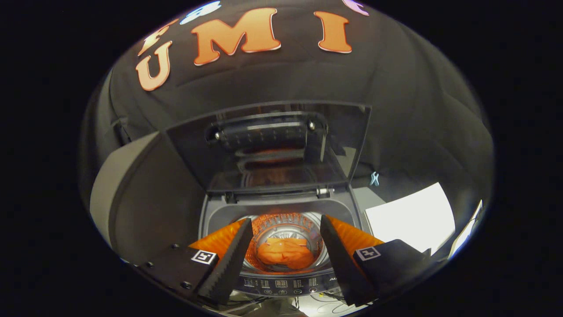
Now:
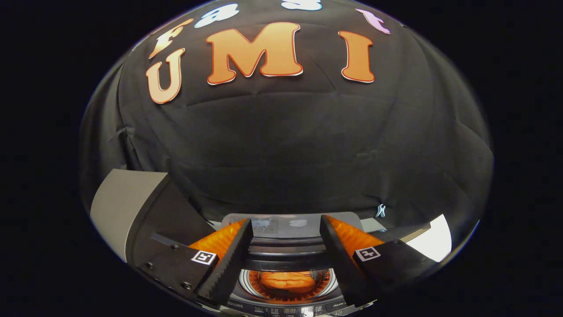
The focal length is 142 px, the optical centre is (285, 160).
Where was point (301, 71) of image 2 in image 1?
[279, 45]
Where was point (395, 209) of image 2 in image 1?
[388, 177]
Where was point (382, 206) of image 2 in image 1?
[375, 174]
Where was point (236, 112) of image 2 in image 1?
[222, 86]
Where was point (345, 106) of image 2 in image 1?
[324, 73]
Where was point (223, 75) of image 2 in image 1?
[208, 56]
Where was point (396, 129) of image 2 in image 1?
[379, 95]
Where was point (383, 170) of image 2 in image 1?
[371, 135]
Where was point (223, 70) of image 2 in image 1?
[207, 52]
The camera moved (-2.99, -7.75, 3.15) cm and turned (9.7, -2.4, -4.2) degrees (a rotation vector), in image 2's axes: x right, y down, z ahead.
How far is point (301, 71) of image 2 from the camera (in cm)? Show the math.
Match in image 1: (279, 45)
Lens distortion: too large to triangulate
Depth by eye ≈ 42.8 cm
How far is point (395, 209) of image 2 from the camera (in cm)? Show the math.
Match in image 1: (388, 177)
Lens distortion: too large to triangulate
Depth by eye ≈ 85.7 cm
